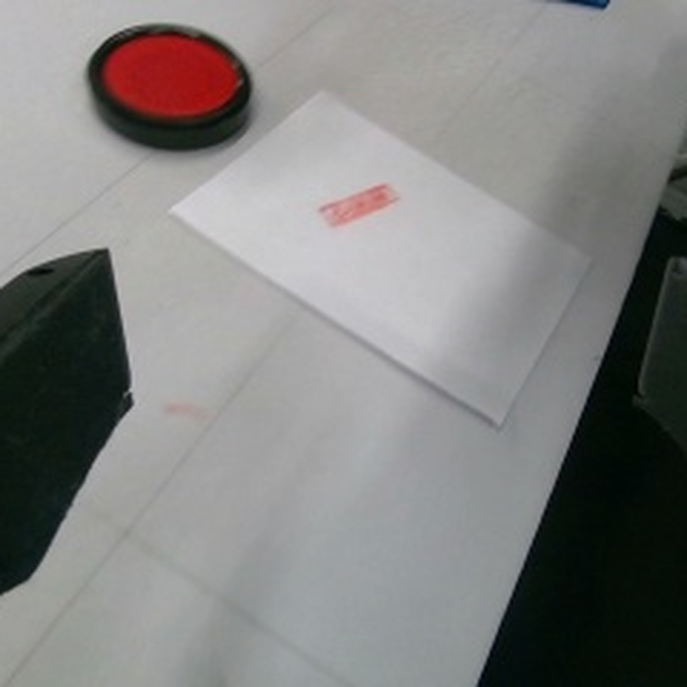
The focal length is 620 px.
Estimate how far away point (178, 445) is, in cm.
19.6
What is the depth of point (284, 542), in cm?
18.7
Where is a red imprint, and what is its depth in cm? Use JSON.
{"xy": [359, 207], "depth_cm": 26.4}
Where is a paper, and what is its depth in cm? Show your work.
Pixel: (399, 250)
Opposite edges: (248, 155), (546, 342)
Size in pixels = sqrt((546 - 248)**2 + (342 - 155)**2) = 352 px
True size ~ 14.7 cm
Distance from the camera = focal length * true size / size in pixels = 620 * 14.7 / 352 = 25.9 cm
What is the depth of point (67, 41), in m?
0.283
